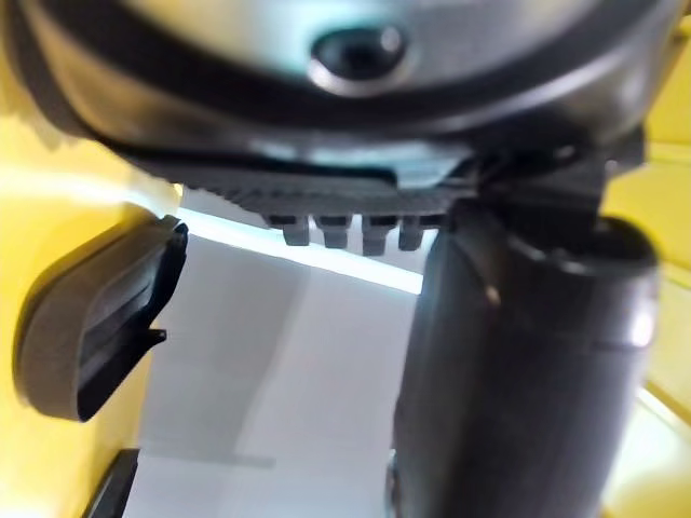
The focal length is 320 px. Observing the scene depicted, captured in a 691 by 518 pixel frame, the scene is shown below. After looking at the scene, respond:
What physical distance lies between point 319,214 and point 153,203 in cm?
10.4

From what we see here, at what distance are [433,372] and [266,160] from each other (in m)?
0.06

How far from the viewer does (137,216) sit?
0.12 m

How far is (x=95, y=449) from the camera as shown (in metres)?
0.15

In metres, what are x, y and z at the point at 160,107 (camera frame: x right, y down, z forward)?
(-0.038, -0.032, 0.062)

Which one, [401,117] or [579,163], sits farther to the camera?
[401,117]

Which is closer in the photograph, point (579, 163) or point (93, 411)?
point (579, 163)

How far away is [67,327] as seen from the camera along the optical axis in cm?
9.0

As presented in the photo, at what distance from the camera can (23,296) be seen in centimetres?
8.4

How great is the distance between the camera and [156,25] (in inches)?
2.25

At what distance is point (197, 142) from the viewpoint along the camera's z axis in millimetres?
66

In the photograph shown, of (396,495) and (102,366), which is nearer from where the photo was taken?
(396,495)

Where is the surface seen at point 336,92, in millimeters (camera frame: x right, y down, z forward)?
(-5, -36, 63)

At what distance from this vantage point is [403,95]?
62mm

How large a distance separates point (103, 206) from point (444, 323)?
11.1 cm

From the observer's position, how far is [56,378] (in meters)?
0.09

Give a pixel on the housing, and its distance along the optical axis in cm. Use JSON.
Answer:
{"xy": [93, 324], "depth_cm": 9.7}

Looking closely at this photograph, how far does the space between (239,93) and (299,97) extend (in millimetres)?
12
